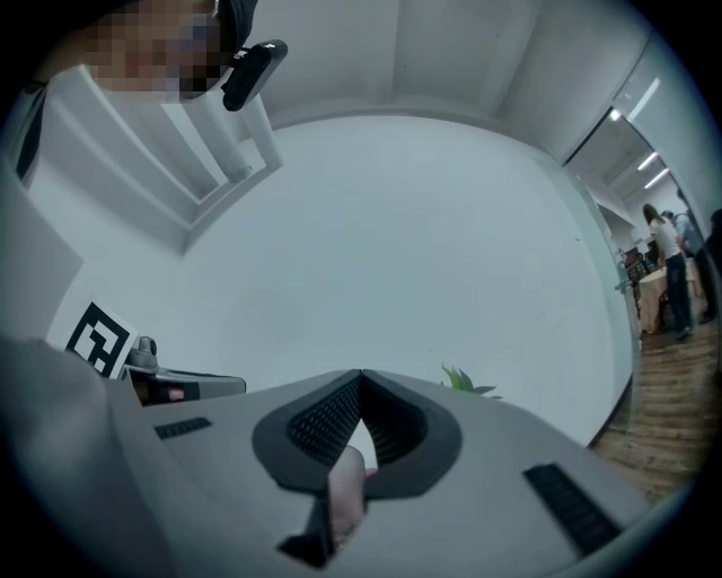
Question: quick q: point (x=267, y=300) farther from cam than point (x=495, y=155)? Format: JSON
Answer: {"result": false}

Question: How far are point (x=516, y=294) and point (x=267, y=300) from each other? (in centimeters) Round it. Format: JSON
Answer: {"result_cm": 89}

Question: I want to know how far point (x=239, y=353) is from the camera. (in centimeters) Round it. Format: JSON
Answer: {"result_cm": 46}

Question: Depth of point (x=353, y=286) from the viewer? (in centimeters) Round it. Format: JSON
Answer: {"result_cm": 52}

